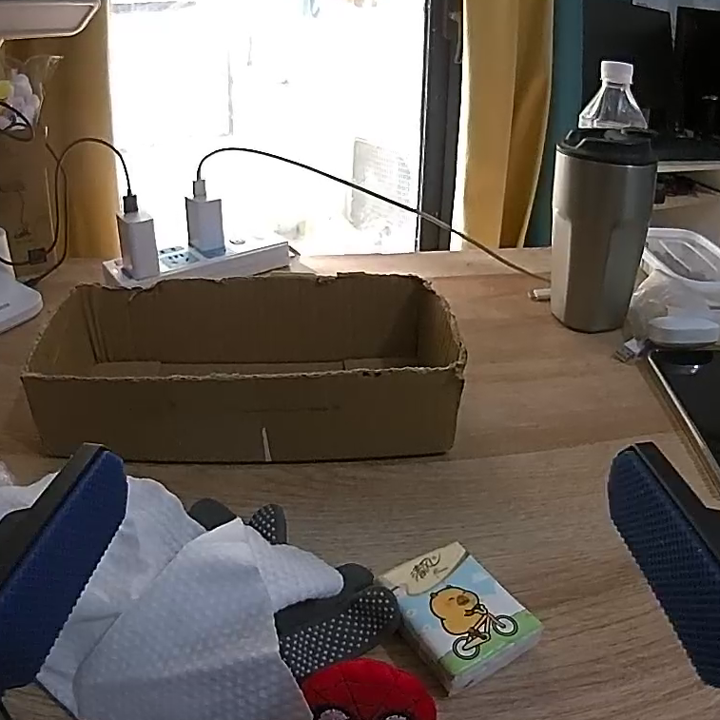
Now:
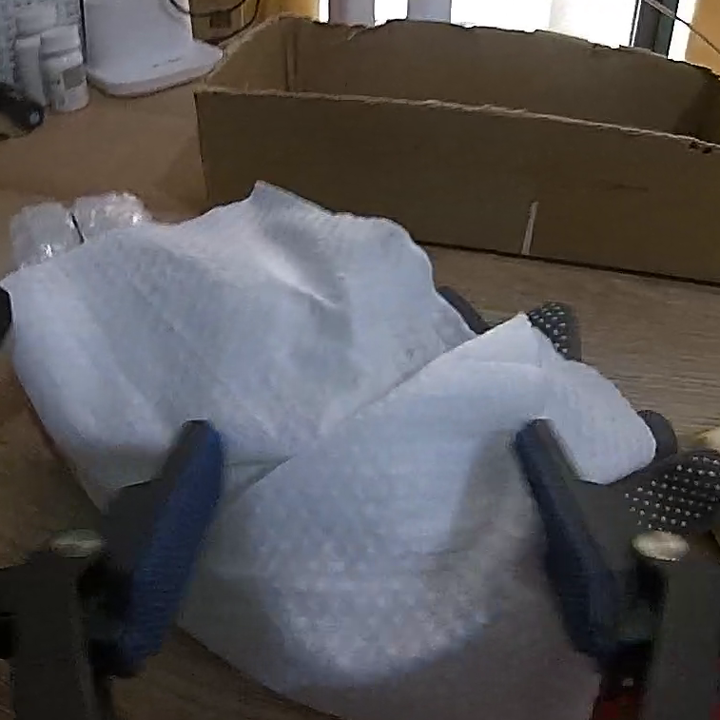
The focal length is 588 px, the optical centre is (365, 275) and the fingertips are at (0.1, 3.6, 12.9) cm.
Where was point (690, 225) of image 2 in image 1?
[385, 423]
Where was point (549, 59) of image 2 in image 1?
[281, 299]
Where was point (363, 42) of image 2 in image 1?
[141, 302]
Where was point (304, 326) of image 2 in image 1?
[112, 543]
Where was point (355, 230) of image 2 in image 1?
[133, 486]
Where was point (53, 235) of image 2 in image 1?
out of view
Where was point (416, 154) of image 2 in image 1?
[173, 409]
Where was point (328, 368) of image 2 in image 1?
[130, 563]
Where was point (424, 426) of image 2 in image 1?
[188, 587]
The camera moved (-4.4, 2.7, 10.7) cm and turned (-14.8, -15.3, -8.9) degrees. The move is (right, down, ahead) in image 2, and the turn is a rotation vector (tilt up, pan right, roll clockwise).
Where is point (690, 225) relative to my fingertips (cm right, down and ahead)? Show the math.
Same point in image 1: (385, 423)
Lens distortion: too large to triangulate
Depth by eye ≈ 21.8 cm
Right of the camera ≈ 13.6 cm
Down from the camera ≈ -2.1 cm
Offset = (right, down, depth) − fingertips = (13.6, -2.1, 21.8) − (0.1, 3.6, 12.9) = (13.5, -5.7, 8.9) cm
Is that point where the fingertips would close? no
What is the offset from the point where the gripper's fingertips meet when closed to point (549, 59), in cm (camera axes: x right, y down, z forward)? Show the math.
Same point in image 1: (281, 299)
Lens distortion: too large to triangulate
Depth by eye ≈ 29.5 cm
Right of the camera ≈ 10.0 cm
Down from the camera ≈ -11.8 cm
Offset = (right, down, depth) − fingertips = (10.0, -11.8, 29.5) − (0.1, 3.6, 12.9) = (9.9, -15.4, 16.6) cm
Is that point where the fingertips would close? no
